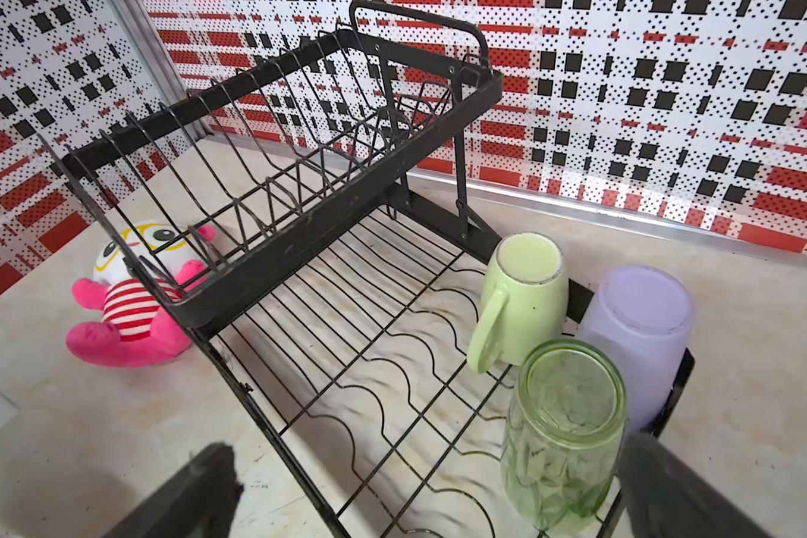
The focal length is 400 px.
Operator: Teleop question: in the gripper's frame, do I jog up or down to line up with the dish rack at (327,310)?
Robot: down
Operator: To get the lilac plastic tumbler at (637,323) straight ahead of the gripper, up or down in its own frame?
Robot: down
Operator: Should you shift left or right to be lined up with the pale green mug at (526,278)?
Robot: right
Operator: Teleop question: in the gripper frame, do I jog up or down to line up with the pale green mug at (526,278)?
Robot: down
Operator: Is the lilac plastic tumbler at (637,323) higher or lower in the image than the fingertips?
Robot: higher
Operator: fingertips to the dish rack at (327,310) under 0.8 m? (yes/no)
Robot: yes
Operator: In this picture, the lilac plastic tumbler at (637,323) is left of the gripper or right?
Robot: right
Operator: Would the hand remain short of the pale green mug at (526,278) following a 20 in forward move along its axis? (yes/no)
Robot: no
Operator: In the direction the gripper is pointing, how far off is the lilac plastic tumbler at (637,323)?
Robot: about 6.2 in
